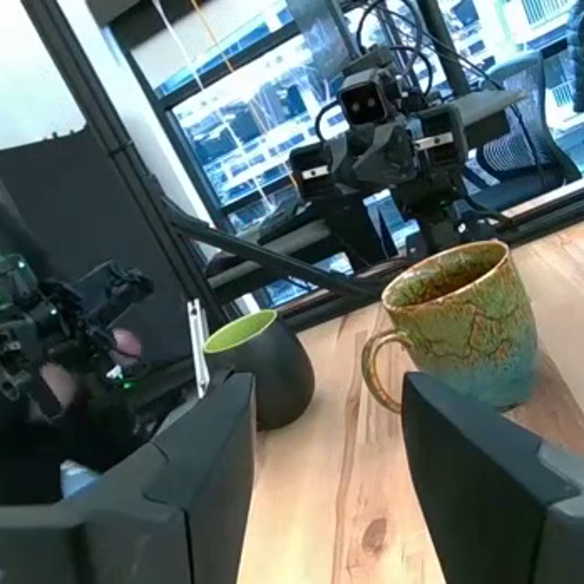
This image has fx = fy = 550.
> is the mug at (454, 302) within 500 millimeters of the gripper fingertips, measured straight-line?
Yep.
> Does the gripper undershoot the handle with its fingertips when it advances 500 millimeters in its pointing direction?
Nope.
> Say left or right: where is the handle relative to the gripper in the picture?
Right.
